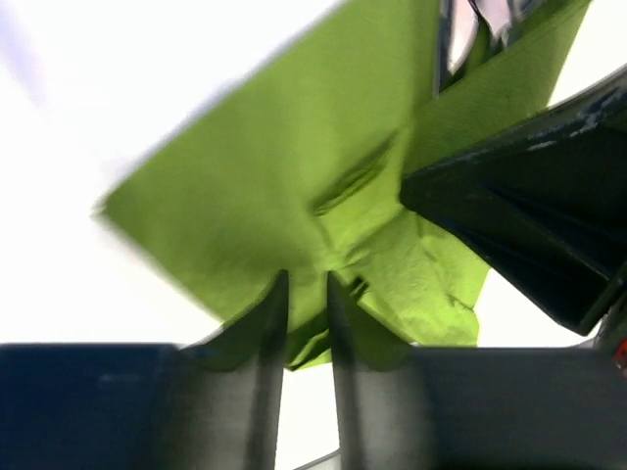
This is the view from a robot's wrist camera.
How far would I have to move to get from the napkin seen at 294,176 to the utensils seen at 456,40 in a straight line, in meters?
0.081 meters
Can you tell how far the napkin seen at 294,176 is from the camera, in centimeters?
14.2 centimeters
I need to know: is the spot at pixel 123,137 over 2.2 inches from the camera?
Yes
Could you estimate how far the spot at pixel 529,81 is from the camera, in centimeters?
16.1 centimeters
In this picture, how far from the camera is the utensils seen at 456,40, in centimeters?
14.6 centimeters
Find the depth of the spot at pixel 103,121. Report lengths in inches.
4.6 inches
